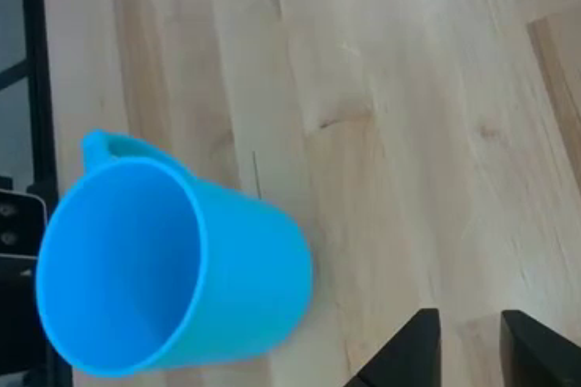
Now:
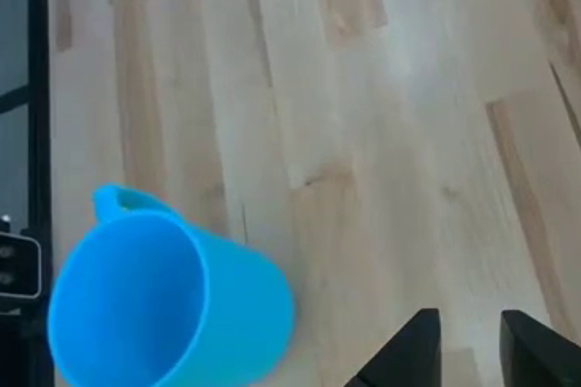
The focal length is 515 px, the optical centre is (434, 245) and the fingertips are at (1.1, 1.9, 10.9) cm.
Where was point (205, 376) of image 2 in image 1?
[213, 345]
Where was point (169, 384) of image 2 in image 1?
[168, 356]
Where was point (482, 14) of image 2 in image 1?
out of view
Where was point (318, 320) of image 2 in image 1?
[340, 279]
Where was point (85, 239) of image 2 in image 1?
[72, 192]
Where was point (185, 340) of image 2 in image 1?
[183, 307]
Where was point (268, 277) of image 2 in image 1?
[280, 233]
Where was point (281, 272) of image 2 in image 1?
[297, 228]
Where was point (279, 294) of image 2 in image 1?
[295, 252]
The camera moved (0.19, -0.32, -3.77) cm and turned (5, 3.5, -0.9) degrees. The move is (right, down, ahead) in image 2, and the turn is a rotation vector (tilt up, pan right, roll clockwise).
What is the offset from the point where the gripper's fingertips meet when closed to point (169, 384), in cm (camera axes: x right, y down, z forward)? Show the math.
Match in image 1: (168, 356)
Lens distortion: small
Without the rotation = (168, 356) rotated by (-5, -3.5, 0.9) degrees = (118, 404)
Shift in x = 118 - 169 = -51 px
Pixels from centre = 118 - 434 = -316 px
Depth = (focal length * move right - pixels from centre * move ahead) / shift = (515 * 0.19 - (-316) * (-3.77)) / (-51) = (97.85 - 1191.32) / (-51) = -1093.47 / (-51) = 21.4 cm
Right of the camera ≈ -11.1 cm
Down from the camera ≈ 5.9 cm
From the fingertips = (right, down, depth) - fingertips = (-11.1, 5.9, 21.4) - (1.1, 1.9, 10.9) = (-12.2, 4.0, 10.5) cm
Between the fingers? no
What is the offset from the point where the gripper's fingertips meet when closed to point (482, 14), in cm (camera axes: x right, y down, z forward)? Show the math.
Match in image 1: out of view, so can't triangulate
Depth by eye ≈ 32.0 cm
Right of the camera = (x - centre x) * depth / focal length = (482 - 434) * 32.0 / 515 = 3.0 cm
Down from the camera = (y - centre y) * depth / focal length = (14 - 245) * 32.0 / 515 = -14.4 cm
From the fingertips = (right, down, depth) - fingertips = (3.0, -14.4, 32.0) - (1.1, 1.9, 10.9) = (1.9, -16.3, 21.1) cm
Between the fingers? no
